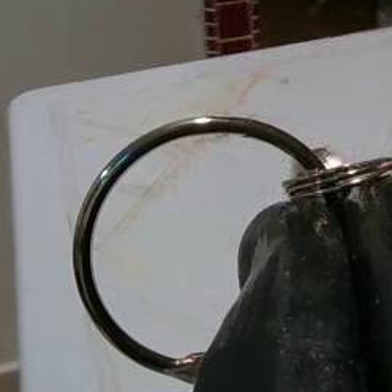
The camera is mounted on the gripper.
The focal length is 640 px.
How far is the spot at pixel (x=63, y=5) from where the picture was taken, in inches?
32.5 in.
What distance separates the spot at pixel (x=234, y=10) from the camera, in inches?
The depth is 32.1 in.
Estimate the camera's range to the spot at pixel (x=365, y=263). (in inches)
I'd say 2.9 in.
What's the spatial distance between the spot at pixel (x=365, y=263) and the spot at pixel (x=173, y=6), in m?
About 0.802 m, straight-line.
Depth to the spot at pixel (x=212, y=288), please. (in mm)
About 272 mm.
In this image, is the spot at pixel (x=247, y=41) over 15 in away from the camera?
Yep
